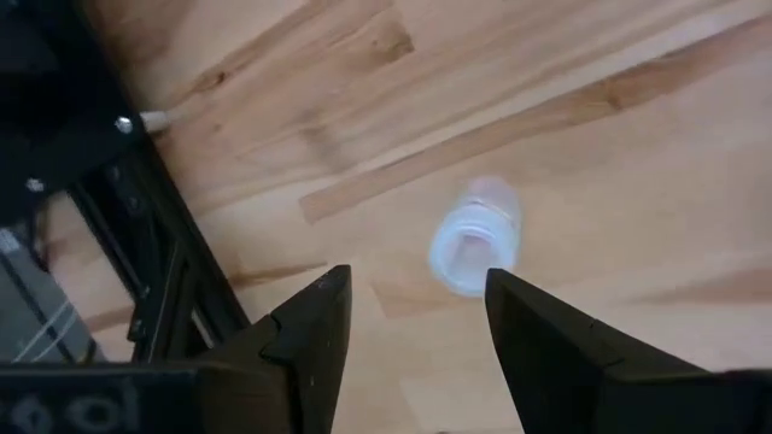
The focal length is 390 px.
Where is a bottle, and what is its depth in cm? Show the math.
Location: (474, 246)
Endpoints: (447, 212), (515, 264)
Span in pixels = sqrt((515 - 447)^2 + (264 - 212)^2) = 86 px
Real span: about 3.1 cm
Depth = focal length * real span / span in pixels = 390 * 3.1 / 86 = 14.1 cm
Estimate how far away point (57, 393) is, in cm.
3.5
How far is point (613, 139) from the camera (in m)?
0.171
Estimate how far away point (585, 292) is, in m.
0.199
